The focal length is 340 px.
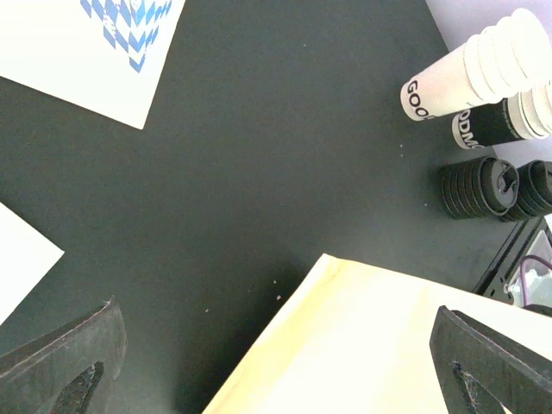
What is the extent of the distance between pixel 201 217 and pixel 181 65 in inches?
6.09

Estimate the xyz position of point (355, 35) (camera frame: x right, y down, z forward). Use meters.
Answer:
(0.108, -0.240, 0.466)

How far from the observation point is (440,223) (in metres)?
0.514

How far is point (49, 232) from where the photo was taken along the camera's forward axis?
270mm

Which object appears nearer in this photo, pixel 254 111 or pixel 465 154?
pixel 254 111

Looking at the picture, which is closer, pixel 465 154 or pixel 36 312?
pixel 36 312

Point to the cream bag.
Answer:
(371, 346)

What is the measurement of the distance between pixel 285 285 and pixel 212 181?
0.448 feet

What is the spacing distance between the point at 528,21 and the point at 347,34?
205 millimetres

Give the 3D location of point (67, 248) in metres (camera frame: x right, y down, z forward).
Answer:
(-0.172, 0.033, 0.275)

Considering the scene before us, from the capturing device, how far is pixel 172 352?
308 mm

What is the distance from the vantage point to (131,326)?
0.293 metres

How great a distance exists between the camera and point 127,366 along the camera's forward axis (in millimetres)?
288

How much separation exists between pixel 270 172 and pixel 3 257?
9.62 inches

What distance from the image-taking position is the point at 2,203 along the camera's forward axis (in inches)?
10.12

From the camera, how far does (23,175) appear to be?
26.5 centimetres

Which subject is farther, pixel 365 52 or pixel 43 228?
pixel 365 52

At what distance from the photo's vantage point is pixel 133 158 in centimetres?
30.7
